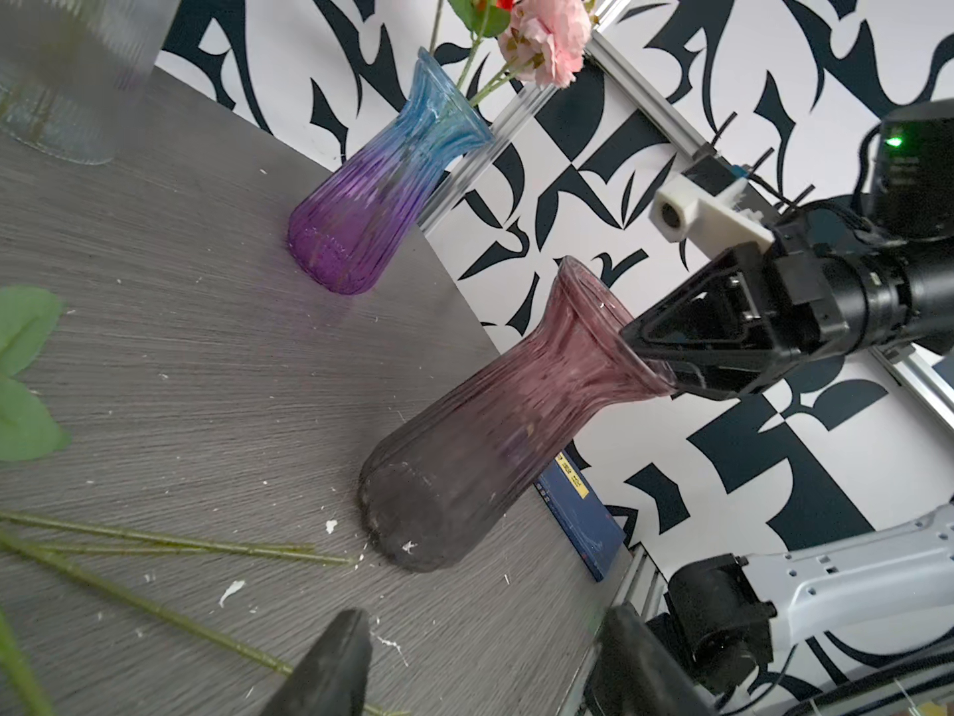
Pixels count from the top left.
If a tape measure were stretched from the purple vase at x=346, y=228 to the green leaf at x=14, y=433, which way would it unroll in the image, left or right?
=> left
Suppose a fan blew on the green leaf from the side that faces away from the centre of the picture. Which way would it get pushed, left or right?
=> right
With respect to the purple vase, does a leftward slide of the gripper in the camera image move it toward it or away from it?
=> toward it
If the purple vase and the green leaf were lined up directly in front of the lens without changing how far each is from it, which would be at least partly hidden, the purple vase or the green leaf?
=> the purple vase
